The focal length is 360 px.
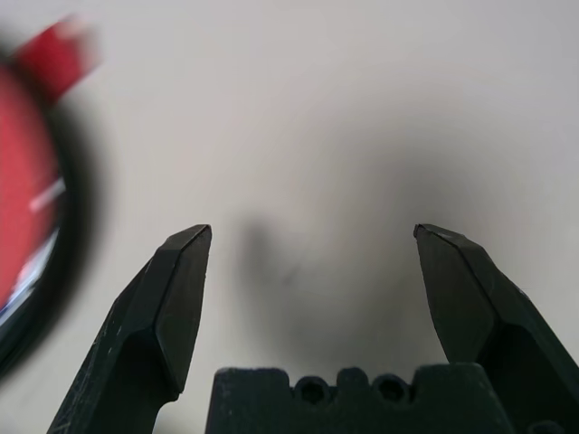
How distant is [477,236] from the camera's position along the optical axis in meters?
0.153

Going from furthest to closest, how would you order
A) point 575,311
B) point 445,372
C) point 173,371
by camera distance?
1. point 575,311
2. point 173,371
3. point 445,372

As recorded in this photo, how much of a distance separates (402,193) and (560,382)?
3.89 inches

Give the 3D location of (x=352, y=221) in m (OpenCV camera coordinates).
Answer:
(0.029, 0.002, 0.153)

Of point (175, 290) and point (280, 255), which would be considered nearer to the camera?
point (175, 290)

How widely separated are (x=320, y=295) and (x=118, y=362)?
94 mm

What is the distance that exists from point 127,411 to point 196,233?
55 millimetres

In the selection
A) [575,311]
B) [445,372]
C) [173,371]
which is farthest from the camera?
[575,311]

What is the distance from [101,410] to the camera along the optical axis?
6.4cm

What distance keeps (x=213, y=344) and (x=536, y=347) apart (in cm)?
11.4

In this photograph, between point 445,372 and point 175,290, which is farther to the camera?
point 175,290

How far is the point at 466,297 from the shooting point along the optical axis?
0.088 meters

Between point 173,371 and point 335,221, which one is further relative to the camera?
point 335,221

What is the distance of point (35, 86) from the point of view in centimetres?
15.9

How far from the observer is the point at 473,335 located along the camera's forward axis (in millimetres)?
83

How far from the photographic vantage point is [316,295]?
0.151m

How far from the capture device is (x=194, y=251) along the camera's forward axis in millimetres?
109

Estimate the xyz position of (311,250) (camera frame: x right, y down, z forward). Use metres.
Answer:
(0.012, 0.014, 0.152)

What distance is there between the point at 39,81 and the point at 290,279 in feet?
0.476

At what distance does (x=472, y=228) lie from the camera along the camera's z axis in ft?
0.502

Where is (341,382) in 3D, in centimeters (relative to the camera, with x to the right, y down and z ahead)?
(1.0, 2.8, 6.0)

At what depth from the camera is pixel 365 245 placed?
152 mm

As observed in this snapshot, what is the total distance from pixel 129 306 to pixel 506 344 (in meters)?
0.085
